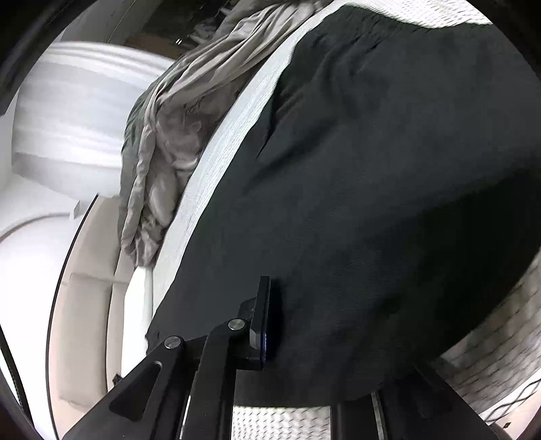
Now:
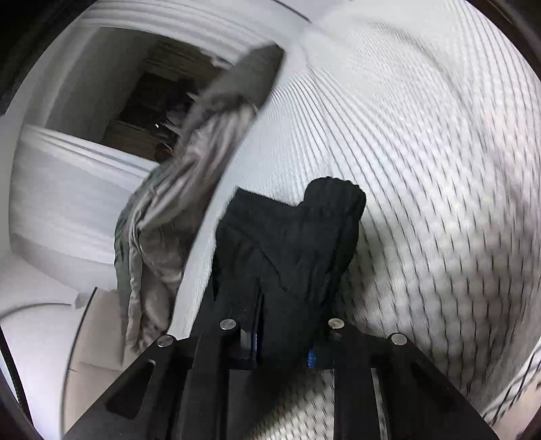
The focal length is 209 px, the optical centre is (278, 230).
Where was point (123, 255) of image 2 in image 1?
[134, 138]
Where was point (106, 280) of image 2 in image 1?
[109, 185]
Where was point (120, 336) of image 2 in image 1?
[116, 242]
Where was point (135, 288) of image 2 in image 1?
[141, 173]
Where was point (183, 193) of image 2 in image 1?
[220, 67]
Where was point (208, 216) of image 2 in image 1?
[243, 95]
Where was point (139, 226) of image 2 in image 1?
[160, 99]
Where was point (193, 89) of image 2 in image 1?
[226, 5]
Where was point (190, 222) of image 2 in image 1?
[218, 105]
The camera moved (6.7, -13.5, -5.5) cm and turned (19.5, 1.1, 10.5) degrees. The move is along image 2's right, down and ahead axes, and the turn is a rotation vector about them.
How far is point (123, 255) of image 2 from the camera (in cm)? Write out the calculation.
Match in image 1: (134, 138)
Lens distortion: too large to triangulate
Depth ≈ 70.0 cm
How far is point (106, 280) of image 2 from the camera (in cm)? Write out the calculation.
Match in image 1: (109, 185)
Lens distortion: too large to triangulate
Depth ≈ 172.3 cm
